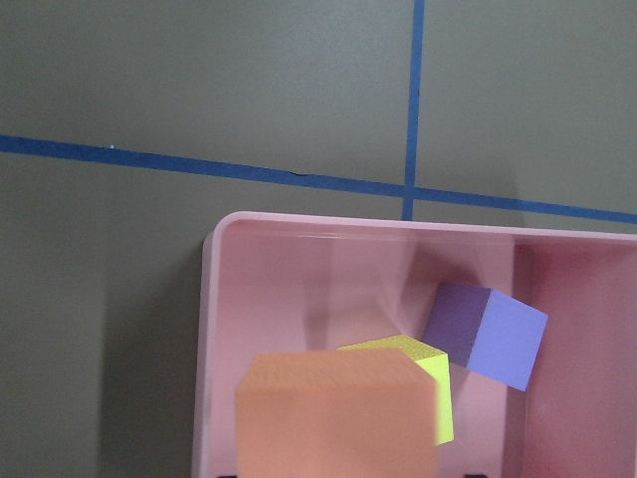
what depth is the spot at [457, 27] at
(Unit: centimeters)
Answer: 39.3 cm
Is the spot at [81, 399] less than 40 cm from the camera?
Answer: Yes
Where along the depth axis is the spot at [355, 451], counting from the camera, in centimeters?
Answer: 16.1 cm
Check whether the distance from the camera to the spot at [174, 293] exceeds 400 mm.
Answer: No
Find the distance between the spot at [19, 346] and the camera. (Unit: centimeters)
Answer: 28.4 cm
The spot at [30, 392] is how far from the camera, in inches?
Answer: 11.3 in
